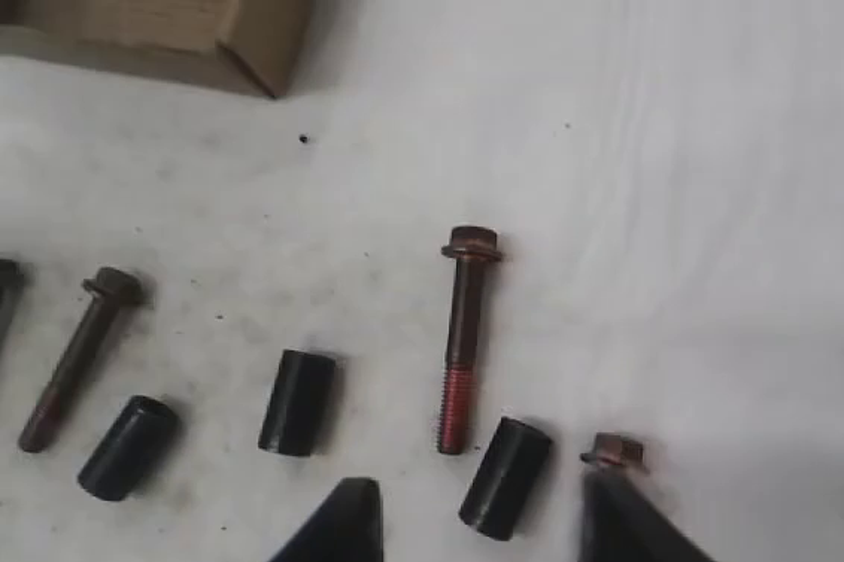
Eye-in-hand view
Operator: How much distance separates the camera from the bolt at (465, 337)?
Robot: approximately 23 cm
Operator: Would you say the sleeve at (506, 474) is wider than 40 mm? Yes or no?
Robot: no
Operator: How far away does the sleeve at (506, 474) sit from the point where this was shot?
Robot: approximately 22 cm
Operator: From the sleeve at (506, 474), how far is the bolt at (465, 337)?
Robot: approximately 5 cm
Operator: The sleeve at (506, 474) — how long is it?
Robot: approximately 3 cm
